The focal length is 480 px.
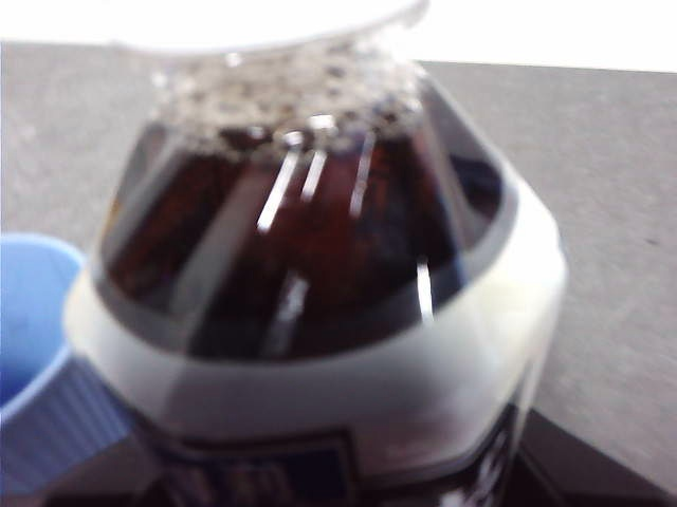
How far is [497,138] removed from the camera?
1.325 feet

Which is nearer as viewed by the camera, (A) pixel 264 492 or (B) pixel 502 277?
(A) pixel 264 492

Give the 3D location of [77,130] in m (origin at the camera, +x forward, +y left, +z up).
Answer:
(0.431, 0.242, 0.109)

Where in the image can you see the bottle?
(317, 242)

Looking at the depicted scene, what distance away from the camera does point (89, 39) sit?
1.905 feet

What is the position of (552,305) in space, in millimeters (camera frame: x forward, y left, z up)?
(267, -115, -30)

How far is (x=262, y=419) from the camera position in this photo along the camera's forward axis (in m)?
0.226

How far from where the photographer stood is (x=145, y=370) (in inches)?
10.03

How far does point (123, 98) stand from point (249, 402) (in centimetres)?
46.1

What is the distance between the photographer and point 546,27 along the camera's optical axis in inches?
18.98

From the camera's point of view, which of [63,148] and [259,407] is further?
[63,148]

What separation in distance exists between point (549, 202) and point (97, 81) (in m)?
0.466

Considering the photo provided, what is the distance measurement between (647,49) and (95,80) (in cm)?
57.0

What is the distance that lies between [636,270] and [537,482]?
260mm

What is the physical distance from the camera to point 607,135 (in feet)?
1.312

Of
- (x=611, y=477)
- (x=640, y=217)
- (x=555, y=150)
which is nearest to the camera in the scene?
(x=611, y=477)

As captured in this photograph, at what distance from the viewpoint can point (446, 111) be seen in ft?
1.464

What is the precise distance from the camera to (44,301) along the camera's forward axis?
6.36 inches
